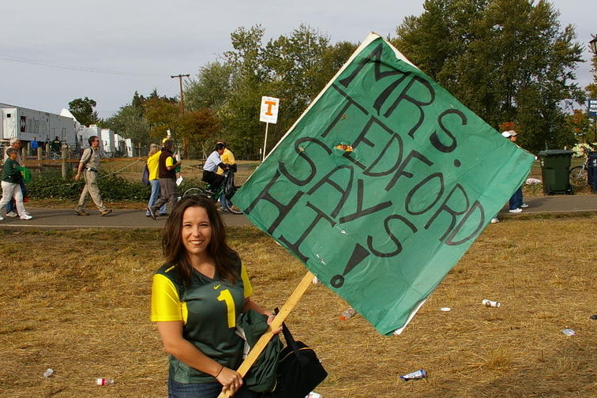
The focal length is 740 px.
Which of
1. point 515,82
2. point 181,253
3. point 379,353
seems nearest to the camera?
point 181,253

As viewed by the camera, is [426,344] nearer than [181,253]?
No

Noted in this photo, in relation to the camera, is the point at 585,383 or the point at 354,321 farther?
the point at 354,321

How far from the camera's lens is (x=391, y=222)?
11.2 feet

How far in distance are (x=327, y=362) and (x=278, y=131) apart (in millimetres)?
51129

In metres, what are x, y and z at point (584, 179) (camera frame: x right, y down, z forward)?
(8.03, -0.55, 20.70)

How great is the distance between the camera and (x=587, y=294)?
8.07 m

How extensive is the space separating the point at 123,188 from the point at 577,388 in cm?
1599

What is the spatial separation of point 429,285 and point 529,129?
1818 inches

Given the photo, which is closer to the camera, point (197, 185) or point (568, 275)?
point (568, 275)

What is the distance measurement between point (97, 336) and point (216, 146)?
9276 mm

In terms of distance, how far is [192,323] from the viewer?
299 cm

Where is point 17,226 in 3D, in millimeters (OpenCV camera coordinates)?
(-5497, 528, 14393)

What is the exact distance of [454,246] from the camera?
3.35m

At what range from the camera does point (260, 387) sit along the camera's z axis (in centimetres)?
310

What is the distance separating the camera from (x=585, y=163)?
2014cm

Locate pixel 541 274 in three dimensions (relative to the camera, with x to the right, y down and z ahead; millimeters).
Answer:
(3016, 931, 9222)

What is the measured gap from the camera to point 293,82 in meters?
54.1

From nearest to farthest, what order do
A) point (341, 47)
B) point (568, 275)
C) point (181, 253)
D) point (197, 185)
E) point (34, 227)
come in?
1. point (181, 253)
2. point (568, 275)
3. point (34, 227)
4. point (197, 185)
5. point (341, 47)

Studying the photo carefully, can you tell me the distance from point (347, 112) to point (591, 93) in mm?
52783

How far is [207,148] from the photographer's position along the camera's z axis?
50675 millimetres

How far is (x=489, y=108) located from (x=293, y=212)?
47.3 metres

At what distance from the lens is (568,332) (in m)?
6.64
